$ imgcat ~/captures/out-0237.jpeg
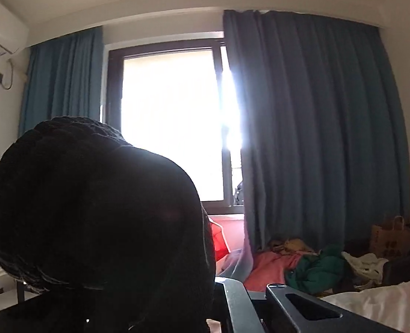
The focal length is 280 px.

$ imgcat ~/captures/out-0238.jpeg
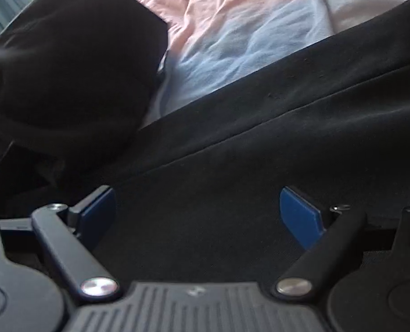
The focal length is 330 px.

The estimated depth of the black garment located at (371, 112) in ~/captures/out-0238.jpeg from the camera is 19 cm.
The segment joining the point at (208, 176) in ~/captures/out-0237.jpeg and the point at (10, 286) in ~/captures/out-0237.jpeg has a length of 177 cm.
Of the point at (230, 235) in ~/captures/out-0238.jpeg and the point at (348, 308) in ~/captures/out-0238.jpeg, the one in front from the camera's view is the point at (348, 308) in ~/captures/out-0238.jpeg.
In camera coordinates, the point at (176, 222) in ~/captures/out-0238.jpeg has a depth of 22 cm.
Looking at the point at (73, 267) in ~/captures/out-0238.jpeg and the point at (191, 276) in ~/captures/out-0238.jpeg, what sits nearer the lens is the point at (73, 267) in ~/captures/out-0238.jpeg.
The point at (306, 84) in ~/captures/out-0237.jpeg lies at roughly 187 cm from the camera.
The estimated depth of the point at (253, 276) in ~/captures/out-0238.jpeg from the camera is 17 cm.
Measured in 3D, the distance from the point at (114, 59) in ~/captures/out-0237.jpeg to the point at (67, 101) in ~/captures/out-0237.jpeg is 57 cm.
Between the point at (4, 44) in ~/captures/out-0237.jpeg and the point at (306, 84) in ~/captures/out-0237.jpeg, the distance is 235 cm.
